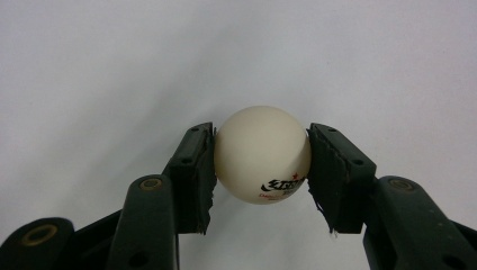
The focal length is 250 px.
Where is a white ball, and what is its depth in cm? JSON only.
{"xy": [262, 150], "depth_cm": 7.7}
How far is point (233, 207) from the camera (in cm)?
15.3
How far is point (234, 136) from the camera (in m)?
0.082
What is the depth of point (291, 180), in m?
0.080
